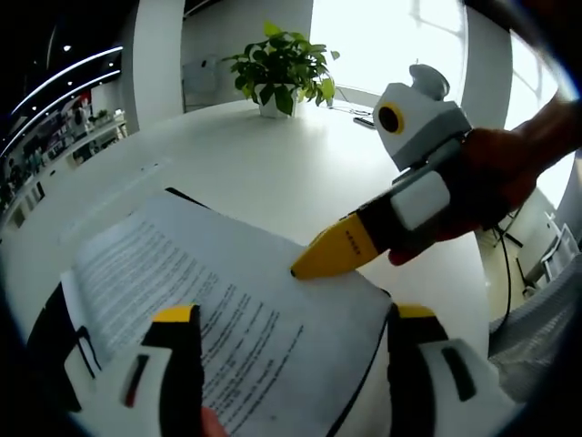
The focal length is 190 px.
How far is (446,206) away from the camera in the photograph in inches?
2.94

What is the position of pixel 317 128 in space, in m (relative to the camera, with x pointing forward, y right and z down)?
(0.520, 0.071, -0.263)

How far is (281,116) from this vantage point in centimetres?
60.0

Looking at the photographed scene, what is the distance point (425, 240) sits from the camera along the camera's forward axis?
0.10 metres

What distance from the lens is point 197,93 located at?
2380 mm

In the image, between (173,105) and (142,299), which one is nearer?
(142,299)

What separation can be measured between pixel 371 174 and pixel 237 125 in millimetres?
424

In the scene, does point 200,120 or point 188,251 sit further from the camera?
point 200,120

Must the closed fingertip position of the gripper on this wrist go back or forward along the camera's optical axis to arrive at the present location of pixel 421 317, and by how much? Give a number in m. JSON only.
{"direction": "back", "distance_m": 0.044}

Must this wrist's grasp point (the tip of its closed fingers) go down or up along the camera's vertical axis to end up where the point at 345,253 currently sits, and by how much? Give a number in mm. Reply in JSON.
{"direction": "up", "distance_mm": 39}

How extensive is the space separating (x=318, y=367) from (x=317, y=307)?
0.04 meters

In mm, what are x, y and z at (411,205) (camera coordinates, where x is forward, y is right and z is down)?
(82, 58, -6)

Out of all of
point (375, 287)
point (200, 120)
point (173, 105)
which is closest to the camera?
point (375, 287)

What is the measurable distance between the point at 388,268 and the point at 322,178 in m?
0.17

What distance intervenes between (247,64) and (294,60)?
0.17 meters

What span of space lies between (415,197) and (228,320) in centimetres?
13.7

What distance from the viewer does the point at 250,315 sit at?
0.389 ft

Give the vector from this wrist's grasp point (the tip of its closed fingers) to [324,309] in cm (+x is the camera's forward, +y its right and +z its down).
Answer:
(0.6, 1.8, 0.5)

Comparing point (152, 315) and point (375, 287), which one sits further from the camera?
point (375, 287)

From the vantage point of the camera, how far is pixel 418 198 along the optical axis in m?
0.08

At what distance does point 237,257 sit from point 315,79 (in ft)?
2.14

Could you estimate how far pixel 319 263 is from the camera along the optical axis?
10.7cm

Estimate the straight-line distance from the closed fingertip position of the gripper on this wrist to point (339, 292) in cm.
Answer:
3.7

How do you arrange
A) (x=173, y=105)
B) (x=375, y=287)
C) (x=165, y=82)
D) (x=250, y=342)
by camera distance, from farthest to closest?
(x=173, y=105) > (x=165, y=82) > (x=375, y=287) > (x=250, y=342)

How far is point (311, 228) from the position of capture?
20.5 cm

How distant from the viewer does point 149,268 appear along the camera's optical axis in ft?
0.45

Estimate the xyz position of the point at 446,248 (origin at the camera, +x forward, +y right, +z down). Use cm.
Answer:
(18.9, 19.8, 4.0)
